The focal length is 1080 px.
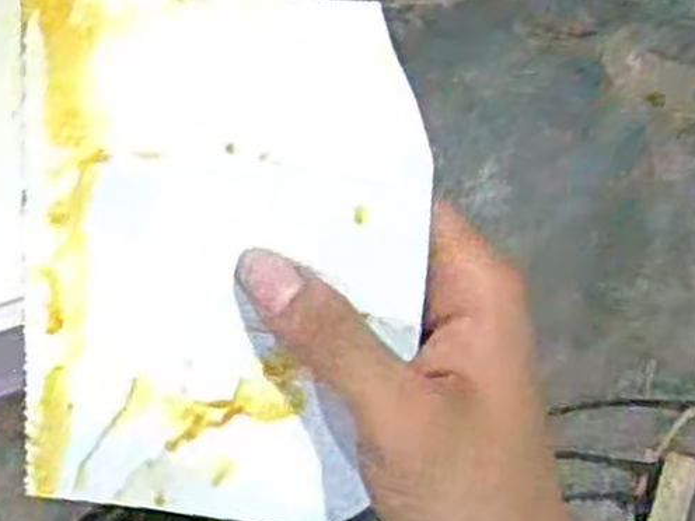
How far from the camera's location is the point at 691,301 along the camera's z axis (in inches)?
53.85

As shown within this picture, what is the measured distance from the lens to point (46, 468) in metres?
0.333

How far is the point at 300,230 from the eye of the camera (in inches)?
11.84

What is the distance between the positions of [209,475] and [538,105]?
1.209m

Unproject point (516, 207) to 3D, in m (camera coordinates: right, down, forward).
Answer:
(0.227, -0.071, 1.462)

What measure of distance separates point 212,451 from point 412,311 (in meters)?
0.076

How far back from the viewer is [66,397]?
12.80 inches

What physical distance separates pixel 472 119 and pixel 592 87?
0.543ft

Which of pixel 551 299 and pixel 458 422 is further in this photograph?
pixel 551 299

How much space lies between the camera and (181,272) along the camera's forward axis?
1.016 feet

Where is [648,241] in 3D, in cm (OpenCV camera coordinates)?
(39.3, -2.6, 143.1)

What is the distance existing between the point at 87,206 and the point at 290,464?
3.79 inches

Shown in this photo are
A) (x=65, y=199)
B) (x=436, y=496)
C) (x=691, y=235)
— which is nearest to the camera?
(x=436, y=496)

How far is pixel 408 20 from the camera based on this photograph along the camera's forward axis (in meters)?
1.481

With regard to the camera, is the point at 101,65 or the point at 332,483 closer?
the point at 101,65

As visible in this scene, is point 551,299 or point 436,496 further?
point 551,299

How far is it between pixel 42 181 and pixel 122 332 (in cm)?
5.0

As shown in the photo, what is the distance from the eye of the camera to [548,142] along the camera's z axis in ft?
4.779

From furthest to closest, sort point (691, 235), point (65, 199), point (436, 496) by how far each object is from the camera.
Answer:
point (691, 235) > point (65, 199) > point (436, 496)

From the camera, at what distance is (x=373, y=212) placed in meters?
0.297

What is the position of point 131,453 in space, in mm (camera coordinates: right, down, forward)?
(-65, 58, 329)

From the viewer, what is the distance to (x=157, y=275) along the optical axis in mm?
311

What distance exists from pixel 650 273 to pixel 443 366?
120.2cm
